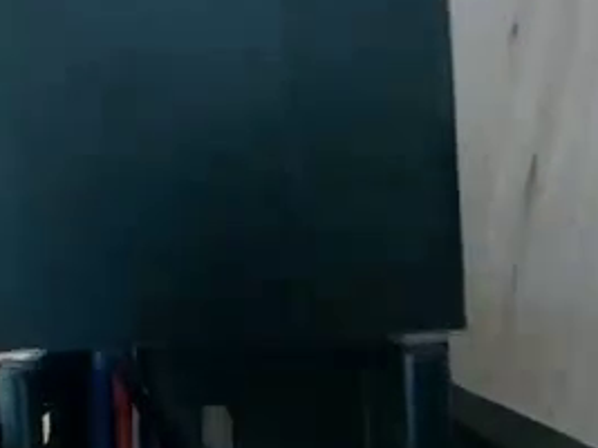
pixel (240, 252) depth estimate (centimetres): 7.6
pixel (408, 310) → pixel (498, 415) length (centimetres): 2.5
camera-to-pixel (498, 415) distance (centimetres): 9.3
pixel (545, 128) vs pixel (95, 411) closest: pixel (95, 411)
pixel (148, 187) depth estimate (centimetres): 7.5
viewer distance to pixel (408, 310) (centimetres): 7.7
